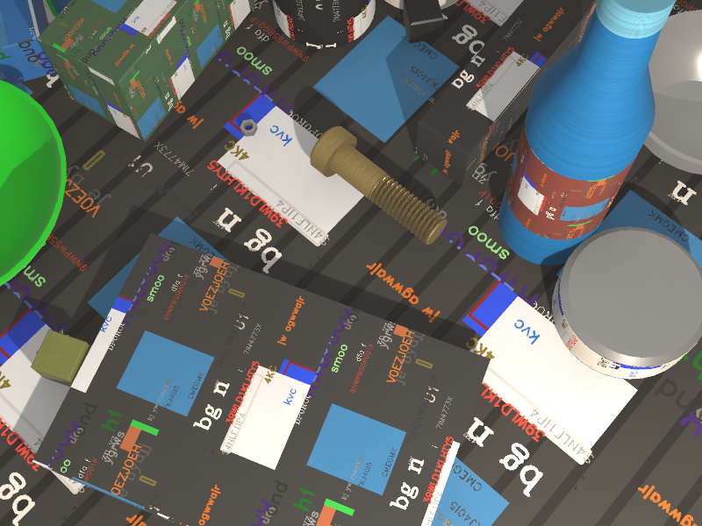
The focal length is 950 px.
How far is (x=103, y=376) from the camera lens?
1.780 ft

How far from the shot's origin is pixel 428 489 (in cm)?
51.4

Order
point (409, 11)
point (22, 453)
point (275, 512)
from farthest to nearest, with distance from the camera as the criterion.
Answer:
point (409, 11)
point (22, 453)
point (275, 512)

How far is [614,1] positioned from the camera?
1.235 feet

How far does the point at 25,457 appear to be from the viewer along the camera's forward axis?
0.547 metres

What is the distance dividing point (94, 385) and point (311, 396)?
12.4cm

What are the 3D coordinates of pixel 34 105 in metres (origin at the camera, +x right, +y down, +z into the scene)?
(-0.196, -0.097, 0.587)

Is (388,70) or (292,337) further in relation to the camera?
(388,70)

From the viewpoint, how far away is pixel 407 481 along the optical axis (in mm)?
516

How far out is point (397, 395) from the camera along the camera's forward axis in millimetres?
534

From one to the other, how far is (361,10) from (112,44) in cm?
16.1

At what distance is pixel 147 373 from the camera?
21.36 inches

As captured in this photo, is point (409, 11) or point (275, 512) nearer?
point (275, 512)

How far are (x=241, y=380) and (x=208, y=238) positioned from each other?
103 mm

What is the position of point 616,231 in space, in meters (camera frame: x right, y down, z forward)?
(0.155, -0.019, 0.553)

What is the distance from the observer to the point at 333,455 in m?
0.522

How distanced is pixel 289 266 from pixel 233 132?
0.335 feet

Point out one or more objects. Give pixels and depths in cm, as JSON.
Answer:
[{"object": "bottle", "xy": [583, 132], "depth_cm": 44.5}, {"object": "block", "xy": [422, 19], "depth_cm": 62.6}, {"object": "cube", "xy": [60, 358], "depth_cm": 54.3}, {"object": "bolt", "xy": [374, 183], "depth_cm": 57.9}]
